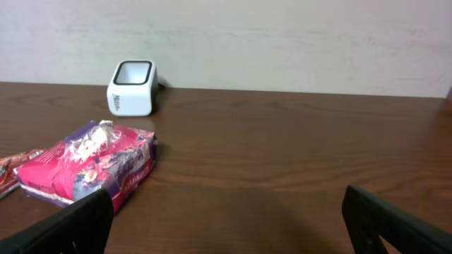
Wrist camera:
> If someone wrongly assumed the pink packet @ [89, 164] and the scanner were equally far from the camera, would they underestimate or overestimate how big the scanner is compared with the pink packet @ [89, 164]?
Underestimate
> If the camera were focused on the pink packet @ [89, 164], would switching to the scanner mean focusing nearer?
No
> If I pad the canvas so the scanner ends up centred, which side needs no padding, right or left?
Right
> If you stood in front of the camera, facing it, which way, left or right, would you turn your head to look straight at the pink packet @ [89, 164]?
Right
